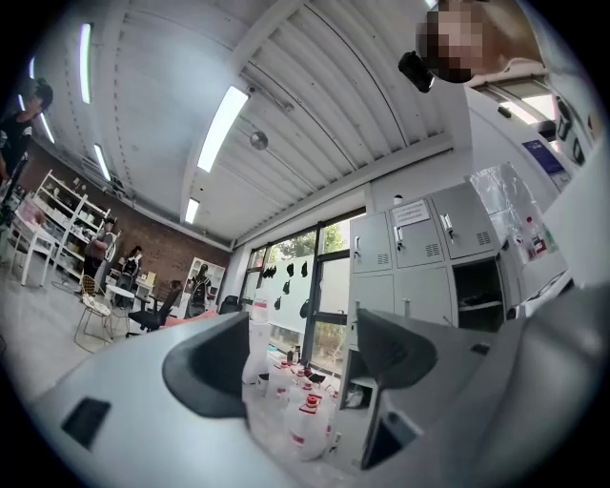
Where in the image can you see any lockers? x=418, y=248
How far off is the spot at x=295, y=197 from whoever took this picture (feet)? Roughly is fine. Just the number. 8
